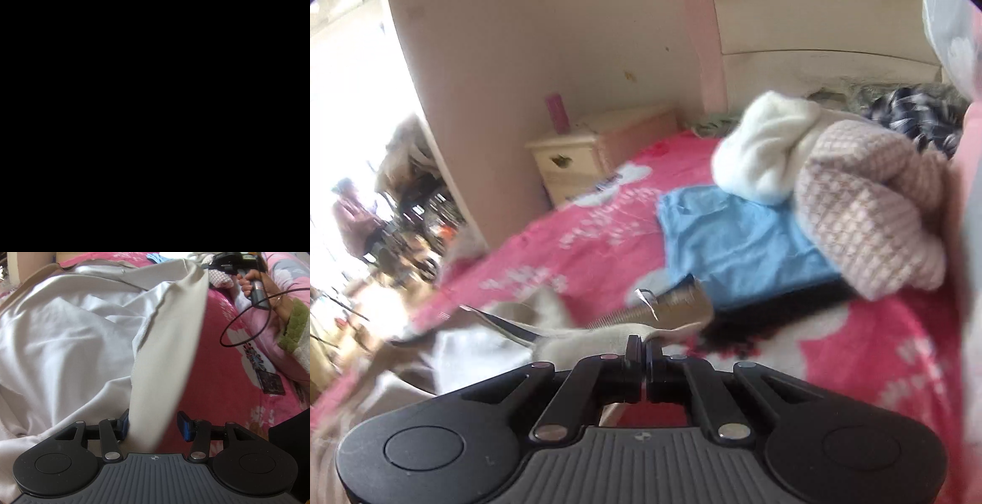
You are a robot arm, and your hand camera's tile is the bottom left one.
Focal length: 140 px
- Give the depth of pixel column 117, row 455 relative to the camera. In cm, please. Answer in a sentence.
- The z-distance from the camera to pixel column 117, row 455 is 6.2 centimeters.
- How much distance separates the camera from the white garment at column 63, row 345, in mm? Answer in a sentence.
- The white garment at column 63, row 345 has a depth from the camera of 192 millimeters.
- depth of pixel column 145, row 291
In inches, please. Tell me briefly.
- Pixel column 145, row 291 sits 13.4 inches from the camera.
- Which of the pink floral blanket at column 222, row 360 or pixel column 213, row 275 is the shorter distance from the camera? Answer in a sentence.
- The pink floral blanket at column 222, row 360 and pixel column 213, row 275 differ in depth, and the closer of them is the pink floral blanket at column 222, row 360.
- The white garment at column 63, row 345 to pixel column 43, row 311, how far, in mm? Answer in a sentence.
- Measured in 3D, the distance from the white garment at column 63, row 345 to pixel column 43, row 311 is 132 millimeters.
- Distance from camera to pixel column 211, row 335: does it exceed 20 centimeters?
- Yes.
